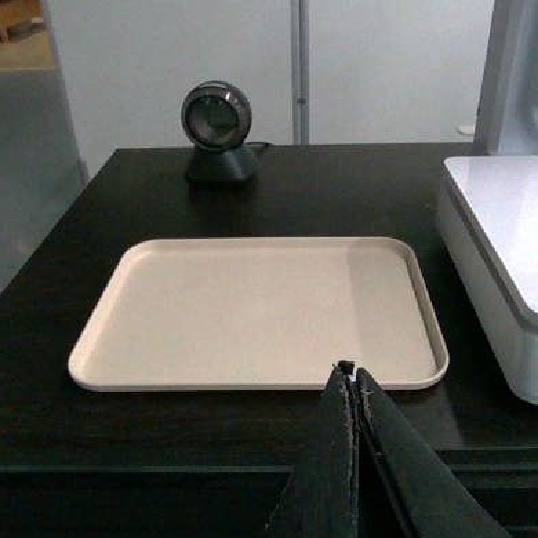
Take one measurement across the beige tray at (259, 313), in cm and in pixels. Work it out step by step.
Actual span ≈ 30.4 cm
Edge pixels: (93, 313), (433, 313)
Span in the image = 433 - 93 = 340 px
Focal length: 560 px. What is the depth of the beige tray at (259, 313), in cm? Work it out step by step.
Depth = focal length · actual span / span in the image = 560 · 30.4 / 340 = 50.1 cm
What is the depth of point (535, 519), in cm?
39.7
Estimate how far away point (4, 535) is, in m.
0.422
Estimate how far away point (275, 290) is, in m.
0.541
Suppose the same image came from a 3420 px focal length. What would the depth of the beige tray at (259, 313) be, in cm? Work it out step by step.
Depth = focal length · actual span / span in the image = 3420 · 30.4 / 340 = 305.8 cm
